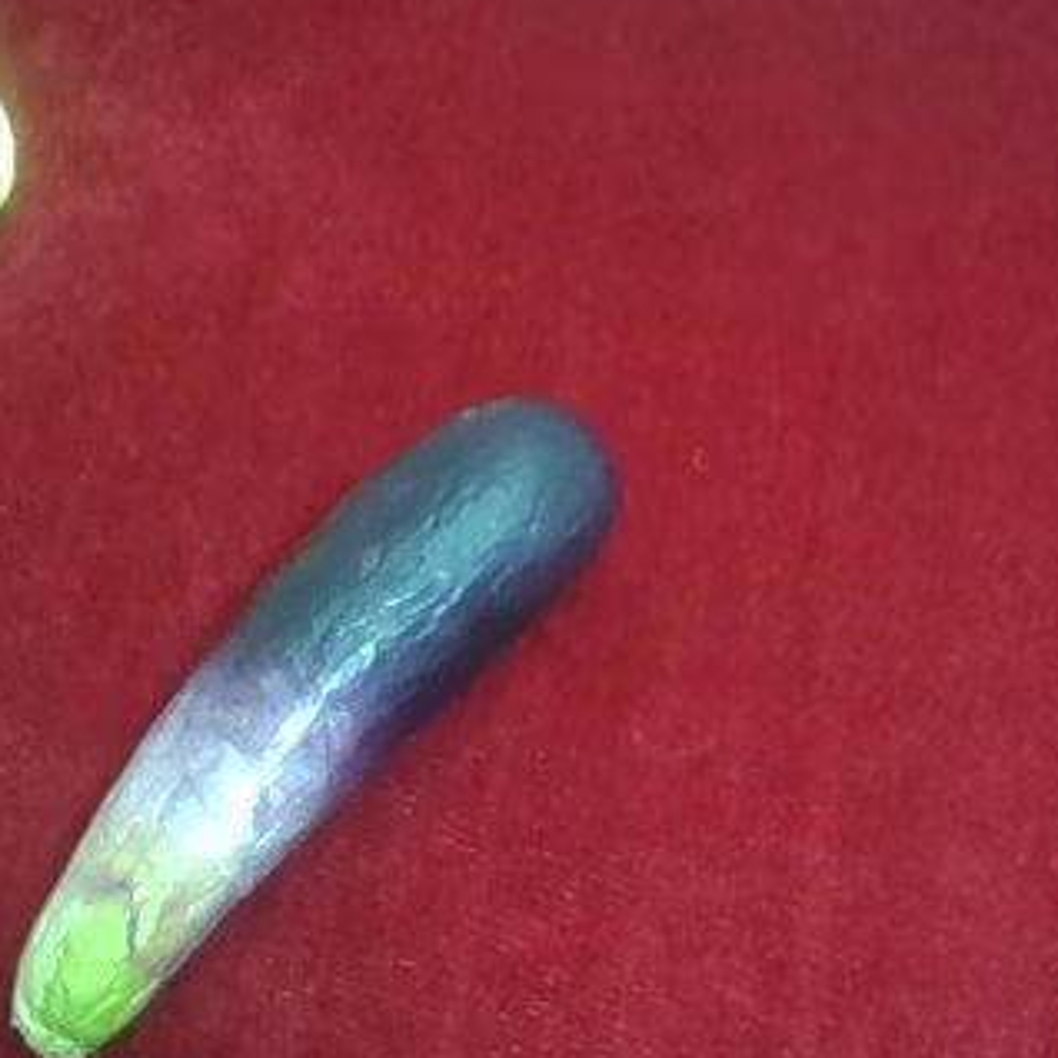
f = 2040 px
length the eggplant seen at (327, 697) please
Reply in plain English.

Roughly 146 mm.

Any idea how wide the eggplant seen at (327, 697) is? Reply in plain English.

About 35 mm.

